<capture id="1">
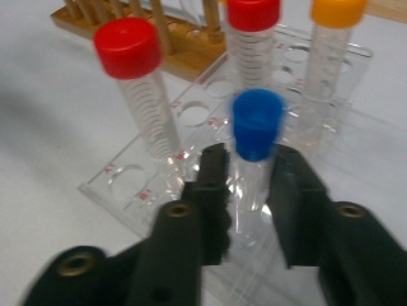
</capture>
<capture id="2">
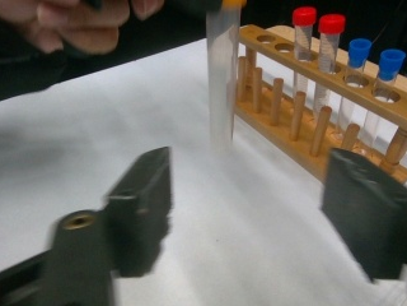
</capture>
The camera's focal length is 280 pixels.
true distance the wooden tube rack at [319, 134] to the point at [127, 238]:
23 cm
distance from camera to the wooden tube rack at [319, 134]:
26 cm
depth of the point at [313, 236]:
23 cm
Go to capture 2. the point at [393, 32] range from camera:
125 cm
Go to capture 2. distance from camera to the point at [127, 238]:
7 cm
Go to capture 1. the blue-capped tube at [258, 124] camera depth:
6 cm
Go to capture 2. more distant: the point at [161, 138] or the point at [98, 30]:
the point at [161, 138]
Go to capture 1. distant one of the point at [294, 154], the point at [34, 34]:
the point at [34, 34]
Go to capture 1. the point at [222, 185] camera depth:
8 cm
